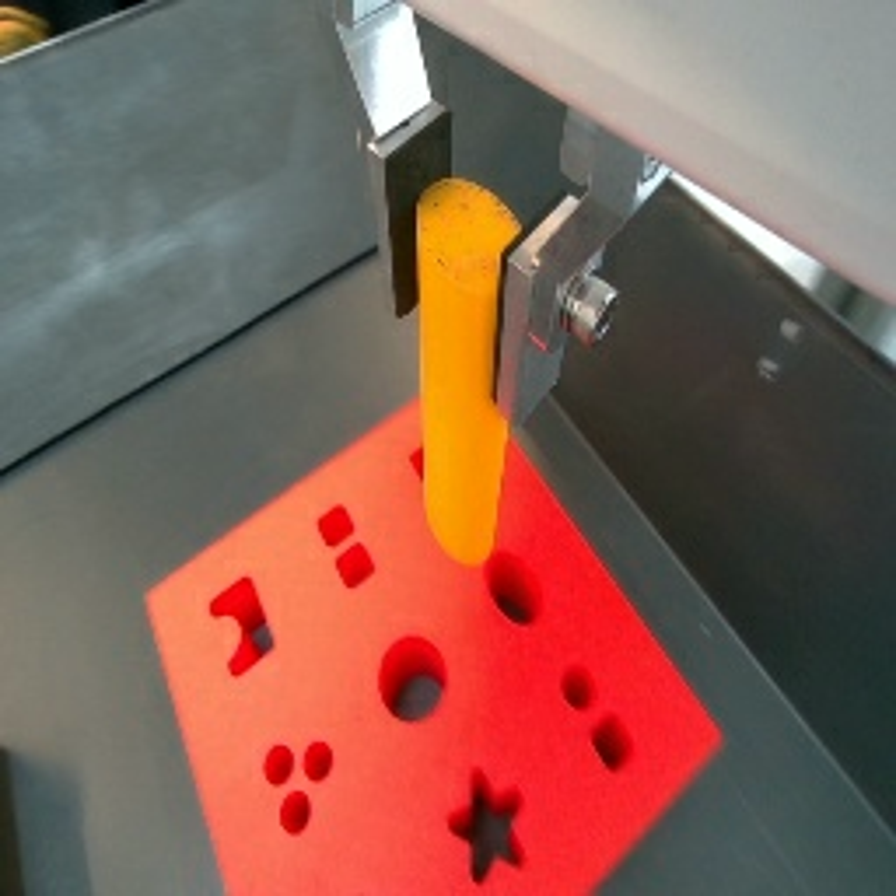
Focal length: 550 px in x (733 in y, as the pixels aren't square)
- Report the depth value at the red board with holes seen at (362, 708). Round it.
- Close to 11 inches.
